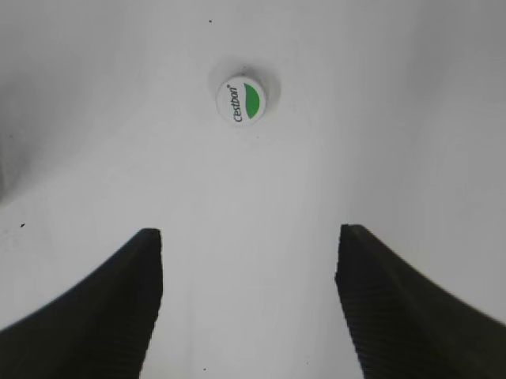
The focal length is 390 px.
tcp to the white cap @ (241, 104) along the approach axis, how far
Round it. 13 centimeters
